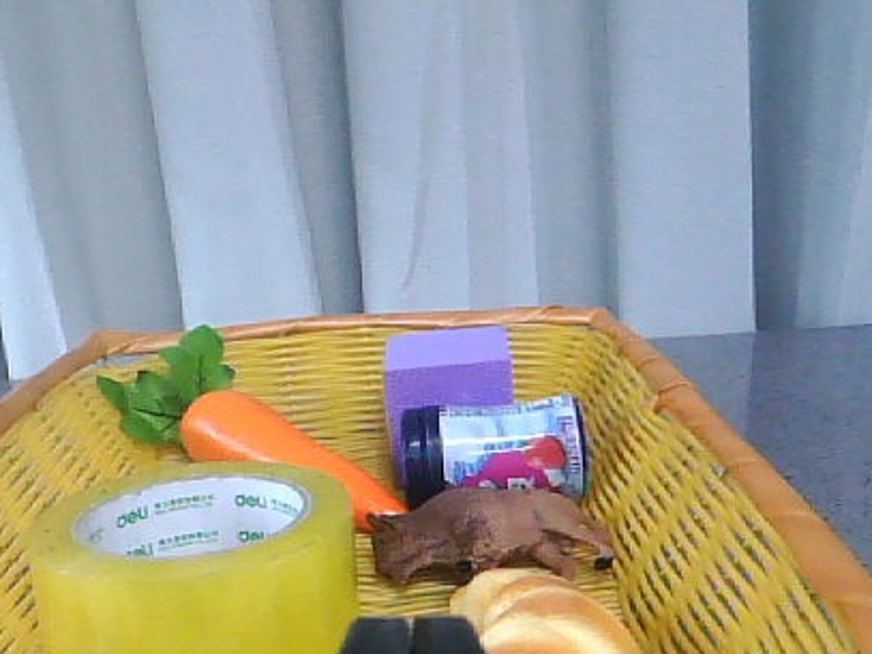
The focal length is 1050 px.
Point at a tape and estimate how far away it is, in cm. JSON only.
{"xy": [191, 582], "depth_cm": 31.2}
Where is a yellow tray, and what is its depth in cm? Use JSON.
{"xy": [759, 537], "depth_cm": 30.6}
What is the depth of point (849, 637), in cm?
23.9
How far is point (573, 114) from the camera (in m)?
0.707
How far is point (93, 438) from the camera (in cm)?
49.5
